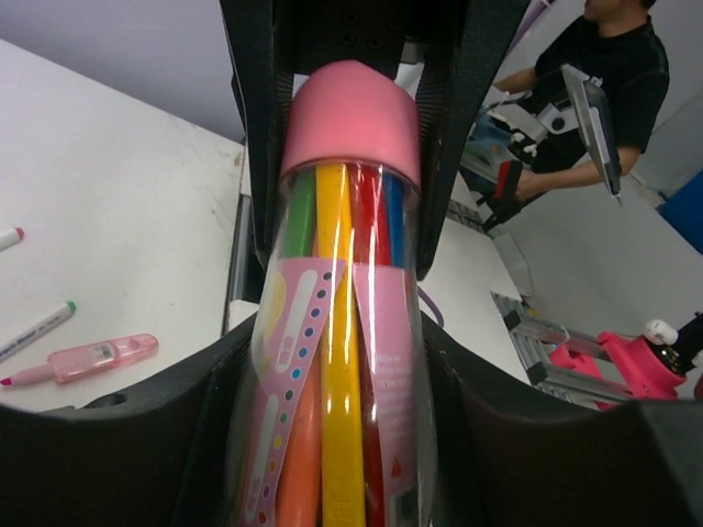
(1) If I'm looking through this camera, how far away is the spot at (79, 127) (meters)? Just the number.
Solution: 0.543
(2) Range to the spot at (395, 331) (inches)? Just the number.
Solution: 3.8
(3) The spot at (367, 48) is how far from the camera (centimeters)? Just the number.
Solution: 14.5
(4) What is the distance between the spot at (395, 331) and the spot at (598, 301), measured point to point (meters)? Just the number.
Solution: 2.400
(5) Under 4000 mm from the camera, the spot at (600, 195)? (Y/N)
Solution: Y
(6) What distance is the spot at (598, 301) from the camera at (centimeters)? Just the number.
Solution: 216.2
